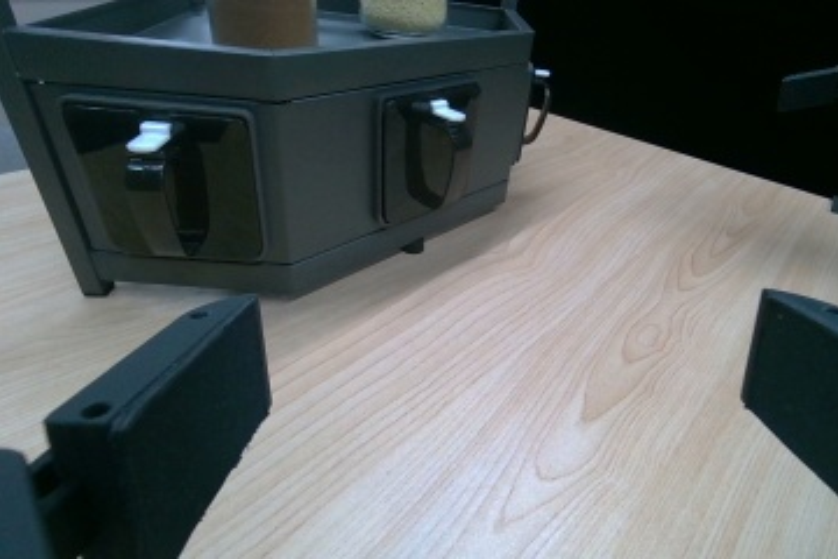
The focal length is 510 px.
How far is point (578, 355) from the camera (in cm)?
30.4
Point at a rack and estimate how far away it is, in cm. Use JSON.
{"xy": [308, 175], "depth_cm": 28.4}
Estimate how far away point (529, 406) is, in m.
0.268
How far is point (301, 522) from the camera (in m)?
0.203
